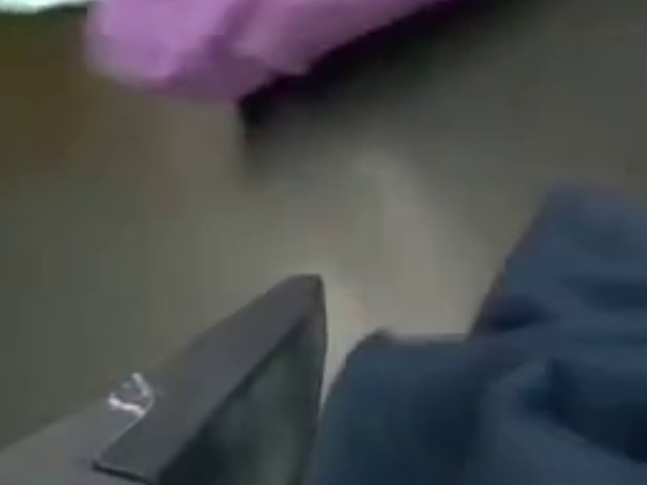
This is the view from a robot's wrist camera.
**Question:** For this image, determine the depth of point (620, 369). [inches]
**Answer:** 7.7 in.

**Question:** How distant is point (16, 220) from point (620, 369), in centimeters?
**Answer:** 19.5 cm.

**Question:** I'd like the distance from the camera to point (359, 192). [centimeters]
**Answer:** 24.7 cm.

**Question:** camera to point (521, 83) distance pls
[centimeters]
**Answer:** 24.6 cm.

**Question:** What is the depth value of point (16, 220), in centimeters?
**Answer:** 27.9 cm.

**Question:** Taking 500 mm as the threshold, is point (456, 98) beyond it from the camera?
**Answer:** No.

